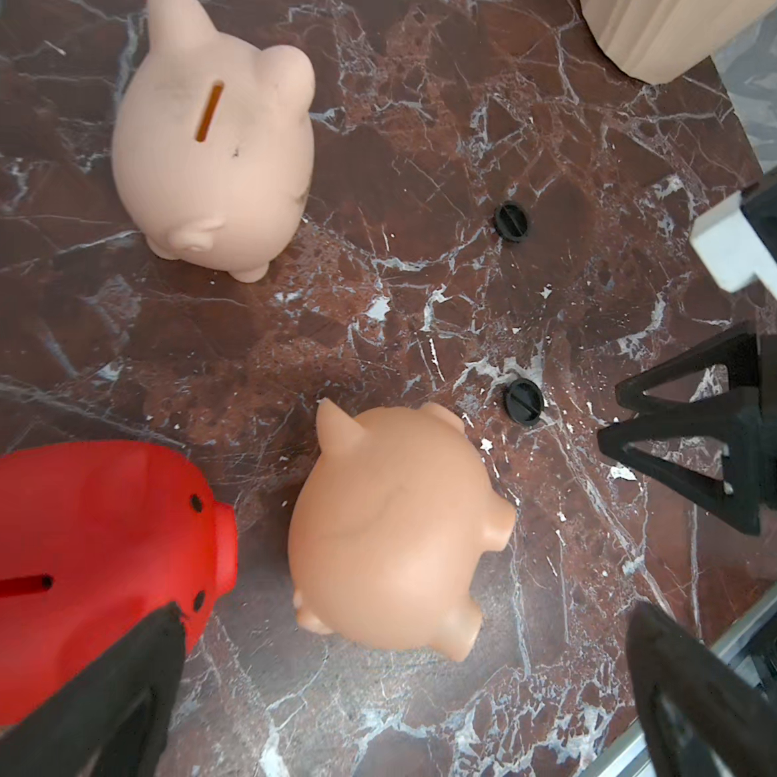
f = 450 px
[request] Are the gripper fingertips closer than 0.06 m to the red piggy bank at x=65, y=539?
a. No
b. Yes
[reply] a
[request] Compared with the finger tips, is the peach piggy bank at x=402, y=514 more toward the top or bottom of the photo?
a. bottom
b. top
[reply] b
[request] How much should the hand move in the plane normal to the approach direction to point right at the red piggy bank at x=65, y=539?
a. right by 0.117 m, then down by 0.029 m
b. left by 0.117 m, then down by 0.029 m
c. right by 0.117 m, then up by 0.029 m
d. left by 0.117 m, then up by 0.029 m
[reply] b
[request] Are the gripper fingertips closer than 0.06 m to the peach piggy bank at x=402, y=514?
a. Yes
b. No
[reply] b
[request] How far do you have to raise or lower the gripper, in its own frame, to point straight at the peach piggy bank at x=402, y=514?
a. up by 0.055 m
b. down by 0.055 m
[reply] b
